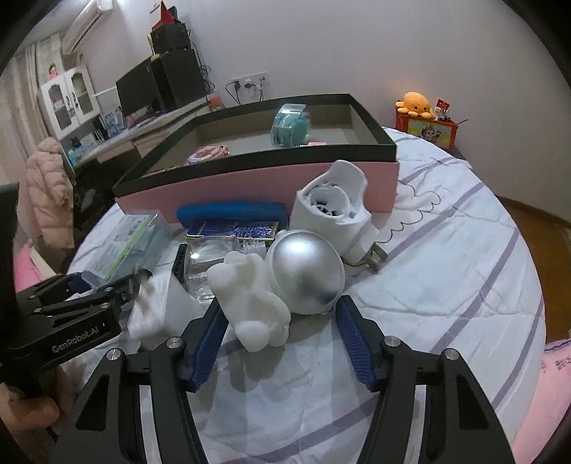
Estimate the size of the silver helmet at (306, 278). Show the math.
Actual span ≈ 4.3 cm
Edges: (299, 230), (312, 314)
Span in the image = √((312 − 299)² + (314 − 230)²) = 85 px
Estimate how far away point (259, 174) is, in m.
0.159
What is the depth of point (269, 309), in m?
0.083
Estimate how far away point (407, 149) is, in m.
0.233
